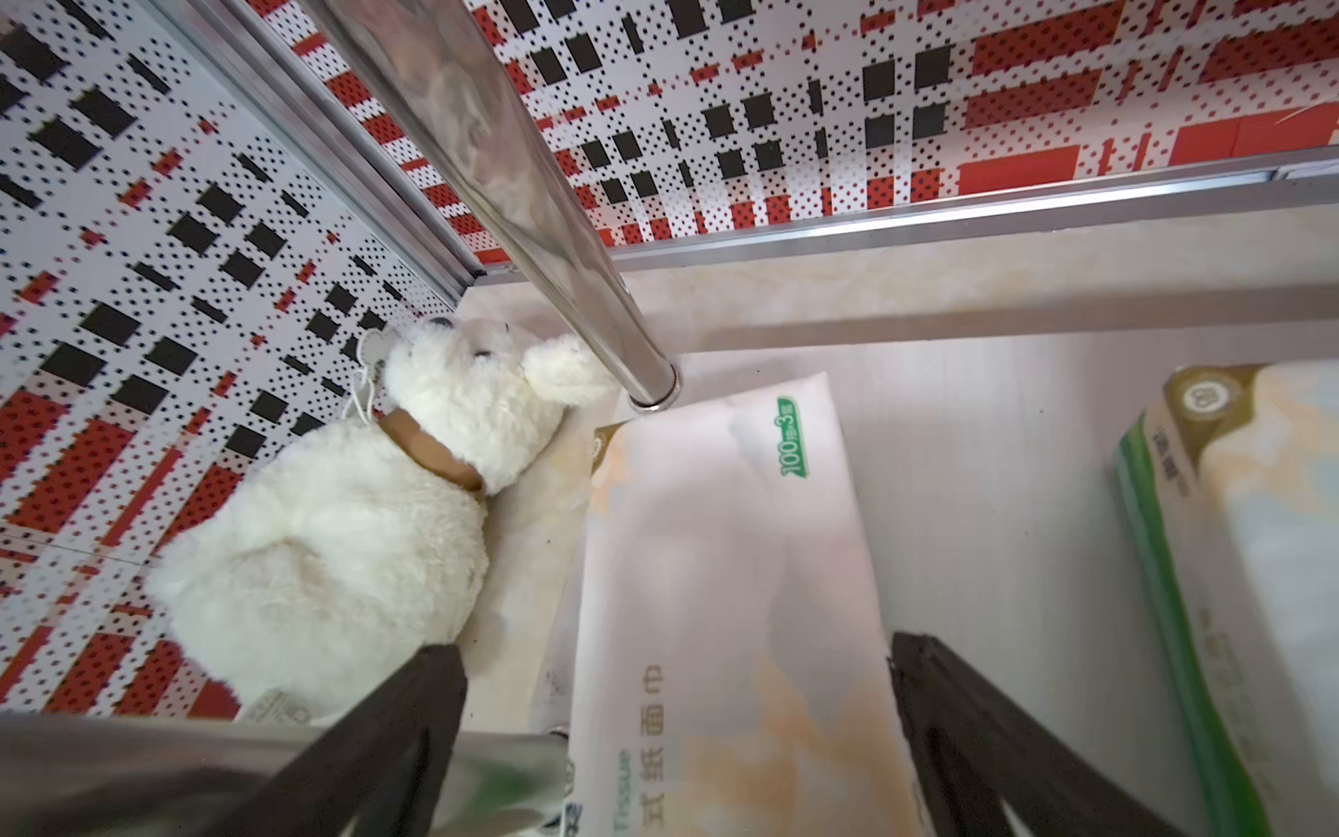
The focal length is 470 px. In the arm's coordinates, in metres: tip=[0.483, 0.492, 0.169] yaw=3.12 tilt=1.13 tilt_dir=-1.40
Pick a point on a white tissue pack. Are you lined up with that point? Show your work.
White tissue pack: pixel (736, 727)
Going straight down, the gripper lands at: (713, 696)
Gap right in the image ≈ 0.005 m
Gap up in the image ≈ -0.006 m
Image right, in the arm's axes = (cos(yaw), sin(yaw)) = (cos(3.12), sin(3.12)) = (-1.000, 0.022)
Image up, in the arm's axes = (-sin(yaw), cos(yaw)) = (-0.022, -1.000)
Move = gap right · image right + gap up · image up = 0.005 · (-1.000, 0.022) + (-0.006) · (-0.022, -1.000) = (-0.005, 0.006) m
Target = tip + move = (0.483, 0.492) + (-0.005, 0.006) = (0.478, 0.498) m
Length of the move = √((-0.005)² + 0.006²) = 0.008 m
Lined up (within 0.02 m)? 0.008 < 0.02, so yes
